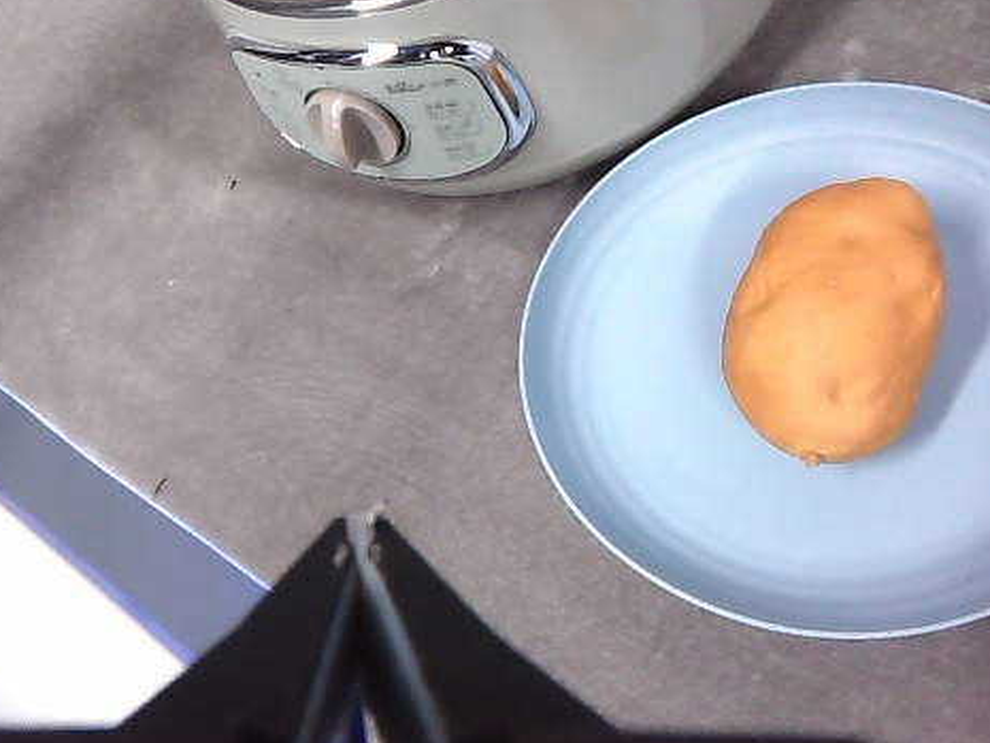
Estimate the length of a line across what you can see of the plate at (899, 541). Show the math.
Real span ≈ 19.7 cm
Edge pixels: (771, 92), (771, 629)
Span in the image = 629 − 92 = 537 px
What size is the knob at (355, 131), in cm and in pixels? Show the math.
Real span ≈ 3.8 cm
Edge pixels: (317, 92), (387, 163)
Span in the image = √((387 − 317)² + (163 − 92)²) = 100 px
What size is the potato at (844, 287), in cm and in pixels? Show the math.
Real span ≈ 9.3 cm
Edge pixels: (796, 455), (876, 176)
Span in the image = √((876 − 796)² + (455 − 176)²) = 290 px
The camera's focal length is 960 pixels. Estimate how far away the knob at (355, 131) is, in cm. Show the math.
Distance from the camera = focal length × real span / span in the image = 960 × 3.8 / 100 = 36.5 cm
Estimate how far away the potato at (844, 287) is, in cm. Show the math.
Distance from the camera = focal length × real span / span in the image = 960 × 9.3 / 290 = 30.8 cm
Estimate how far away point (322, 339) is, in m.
0.44
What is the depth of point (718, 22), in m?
0.35
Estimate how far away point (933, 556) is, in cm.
30.2
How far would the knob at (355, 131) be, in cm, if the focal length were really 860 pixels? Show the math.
Distance from the camera = focal length × real span / span in the image = 860 × 3.8 / 100 = 32.7 cm
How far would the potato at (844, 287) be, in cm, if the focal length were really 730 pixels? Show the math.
Distance from the camera = focal length × real span / span in the image = 730 × 9.3 / 290 = 23.4 cm
